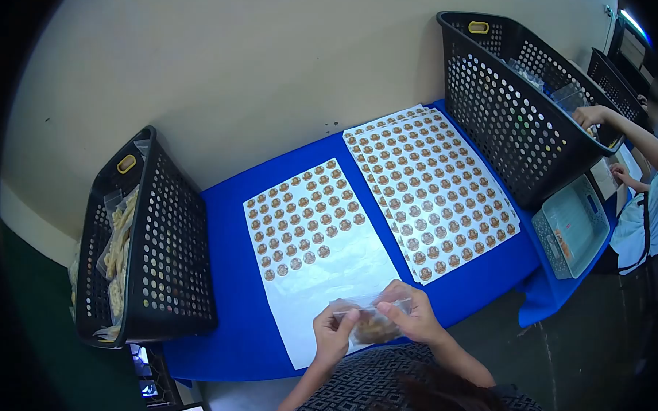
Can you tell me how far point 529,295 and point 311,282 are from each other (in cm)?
67.0

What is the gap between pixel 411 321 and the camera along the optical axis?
0.237 metres

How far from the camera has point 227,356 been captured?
0.468 meters

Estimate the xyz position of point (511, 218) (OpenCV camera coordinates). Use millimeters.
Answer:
(484, 38, 451)

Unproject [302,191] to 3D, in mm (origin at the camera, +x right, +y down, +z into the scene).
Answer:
(-76, -40, 637)

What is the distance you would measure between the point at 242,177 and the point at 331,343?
56.6 cm

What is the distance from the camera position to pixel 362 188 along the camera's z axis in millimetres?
596

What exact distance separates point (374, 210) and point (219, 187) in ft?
1.608

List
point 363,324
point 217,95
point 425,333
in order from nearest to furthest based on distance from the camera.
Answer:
point 425,333 → point 363,324 → point 217,95

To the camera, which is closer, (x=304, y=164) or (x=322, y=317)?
(x=322, y=317)

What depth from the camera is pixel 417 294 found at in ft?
0.824

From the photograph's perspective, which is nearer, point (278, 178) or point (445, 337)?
point (445, 337)

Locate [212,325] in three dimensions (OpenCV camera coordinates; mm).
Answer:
(-317, 322, 481)

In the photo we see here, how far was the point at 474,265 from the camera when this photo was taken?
44.0cm

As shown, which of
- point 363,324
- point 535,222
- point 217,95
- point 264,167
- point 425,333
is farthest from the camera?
point 264,167

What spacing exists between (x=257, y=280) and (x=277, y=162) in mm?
358

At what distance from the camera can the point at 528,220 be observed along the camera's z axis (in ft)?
1.377

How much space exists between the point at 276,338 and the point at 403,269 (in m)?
0.348

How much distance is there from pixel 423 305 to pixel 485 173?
481 millimetres

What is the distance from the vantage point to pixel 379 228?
0.536 meters

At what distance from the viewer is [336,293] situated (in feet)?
1.616

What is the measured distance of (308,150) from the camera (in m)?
0.692

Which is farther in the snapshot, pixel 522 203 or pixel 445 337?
pixel 522 203
